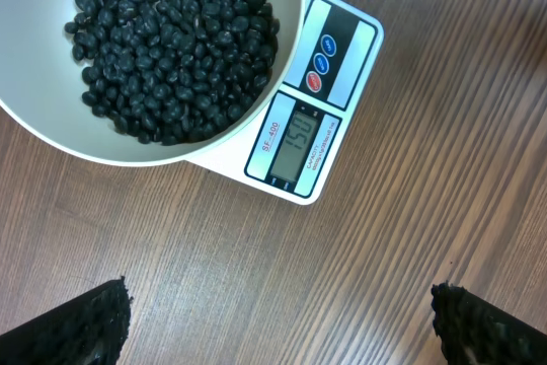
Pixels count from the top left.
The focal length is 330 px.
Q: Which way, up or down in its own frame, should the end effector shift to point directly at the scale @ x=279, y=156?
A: Down.
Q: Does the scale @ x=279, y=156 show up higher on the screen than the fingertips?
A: Yes.
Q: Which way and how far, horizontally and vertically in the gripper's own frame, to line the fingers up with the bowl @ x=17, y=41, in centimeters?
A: 15.1 centimeters to the left and 6.4 centimeters up.
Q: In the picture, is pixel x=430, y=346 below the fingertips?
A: Yes.
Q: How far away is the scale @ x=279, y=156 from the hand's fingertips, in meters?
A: ~0.166 meters.
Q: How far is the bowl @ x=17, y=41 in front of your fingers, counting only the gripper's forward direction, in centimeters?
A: ~12.7 centimeters.
